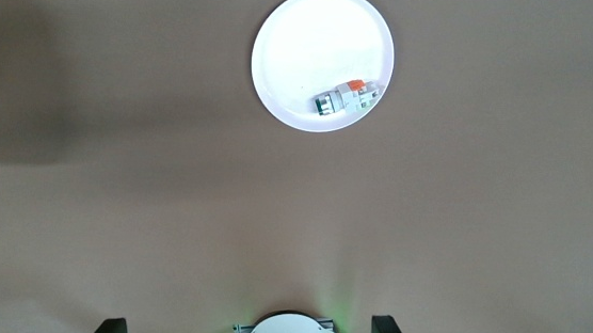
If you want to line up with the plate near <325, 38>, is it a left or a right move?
right
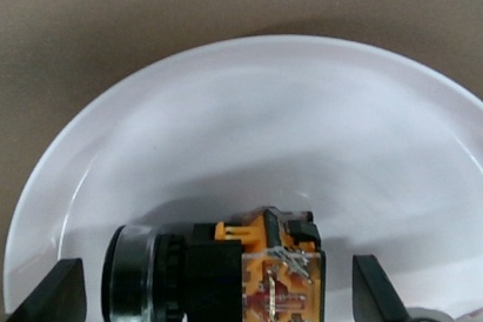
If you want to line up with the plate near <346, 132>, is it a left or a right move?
right
